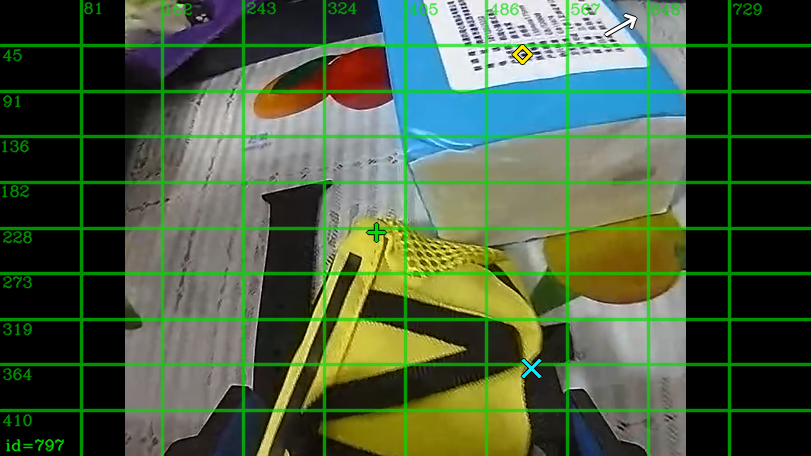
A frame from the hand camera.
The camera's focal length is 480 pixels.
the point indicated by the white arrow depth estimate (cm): 22.7
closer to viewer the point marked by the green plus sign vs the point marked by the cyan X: point marked by the cyan X
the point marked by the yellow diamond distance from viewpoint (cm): 13.7
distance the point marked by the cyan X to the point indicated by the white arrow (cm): 21.0
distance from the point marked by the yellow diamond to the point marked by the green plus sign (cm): 7.4
